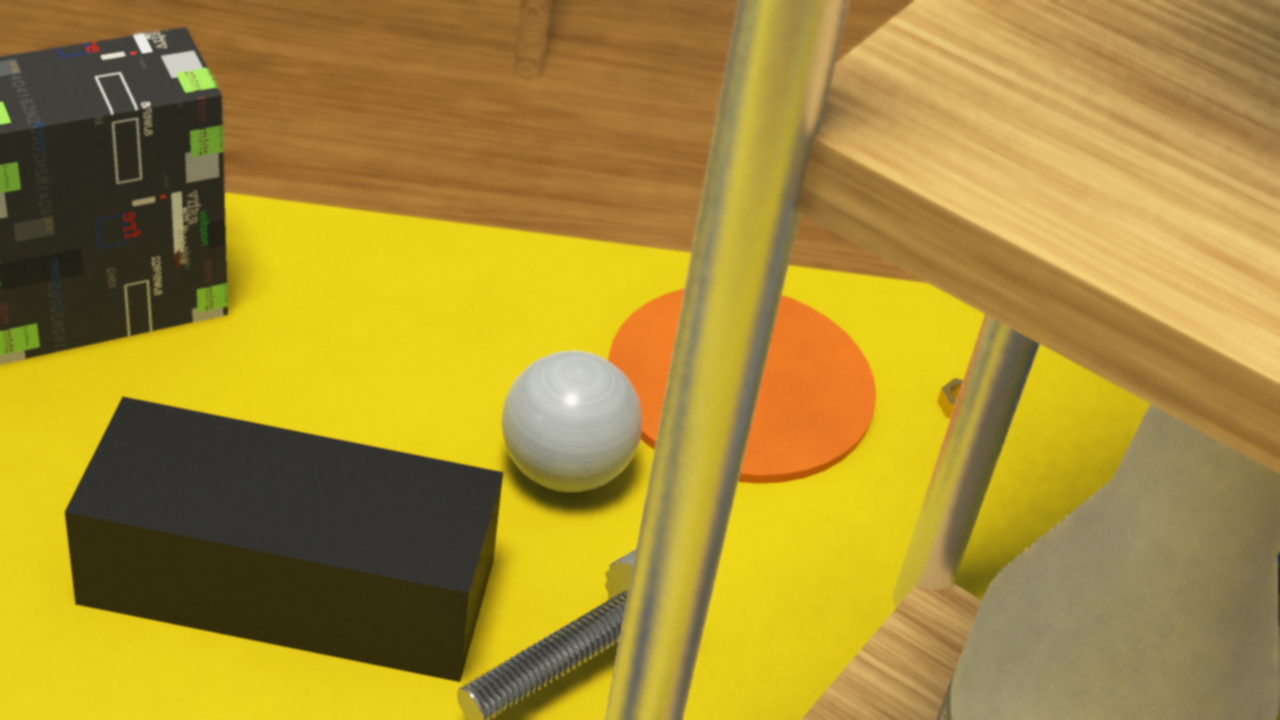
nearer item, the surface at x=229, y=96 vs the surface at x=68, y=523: The surface at x=68, y=523
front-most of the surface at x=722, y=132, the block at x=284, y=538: The surface at x=722, y=132
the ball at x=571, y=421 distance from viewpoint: 576 mm
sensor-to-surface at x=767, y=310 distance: 321 mm
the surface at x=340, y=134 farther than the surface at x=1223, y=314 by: 1537 mm
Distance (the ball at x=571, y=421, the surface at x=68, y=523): 144 mm
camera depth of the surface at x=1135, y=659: 355 mm
